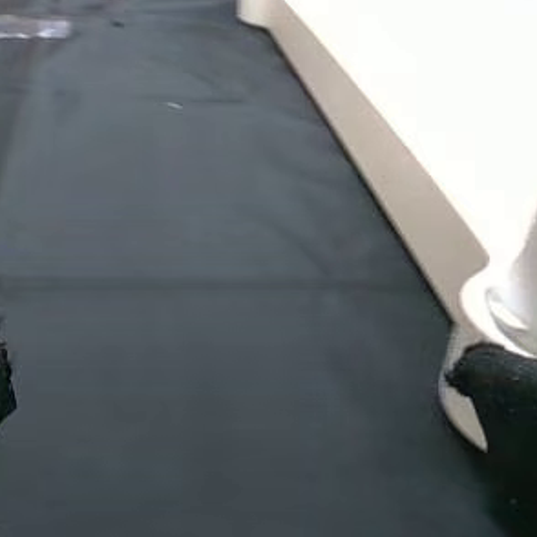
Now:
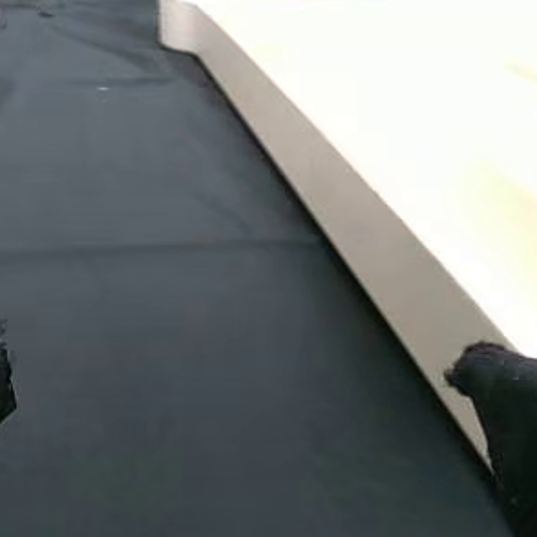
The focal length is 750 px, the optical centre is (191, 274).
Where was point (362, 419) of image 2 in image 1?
[458, 491]
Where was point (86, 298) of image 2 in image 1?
[165, 335]
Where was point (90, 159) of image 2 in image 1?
[164, 182]
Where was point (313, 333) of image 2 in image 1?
[402, 390]
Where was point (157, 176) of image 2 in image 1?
[233, 204]
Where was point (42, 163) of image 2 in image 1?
[116, 183]
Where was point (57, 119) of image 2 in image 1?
[129, 136]
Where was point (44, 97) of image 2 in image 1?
[116, 112]
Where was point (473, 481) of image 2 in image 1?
out of view
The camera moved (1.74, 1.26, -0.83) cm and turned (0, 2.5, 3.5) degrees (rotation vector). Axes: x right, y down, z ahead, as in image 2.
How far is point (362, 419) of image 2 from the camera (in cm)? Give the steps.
Match in image 1: (458, 491)
Lens distortion: small
Without the rotation = (458, 491) rotated by (0, -2.5, -3.5) degrees = (434, 472)
Parallax in x = 434 - 362 = 72 px
Pixels from centre = 434 - 191 = 243 px
Depth = (focal length · move right - pixels from centre · move ahead) / parallax = (750 · 1.74 - 243 · (-0.83)) / 72 = (1305 - (-201.69)) / 72 = 1506.69 / 72 = 20.9 cm
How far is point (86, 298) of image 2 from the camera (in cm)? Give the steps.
Match in image 1: (165, 335)
Lens distortion: small
Without the rotation = (165, 335) rotated by (0, -2.5, -3.5) degrees = (136, 338)
Parallax in x = 136 - 86 = 50 px
Pixels from centre = 136 - 191 = -55 px
Depth = (focal length · move right - pixels from centre · move ahead) / parallax = (750 · 1.74 - (-55) · (-0.83)) / 50 = (1305 - 45.65) / 50 = 1259.35 / 50 = 25.2 cm
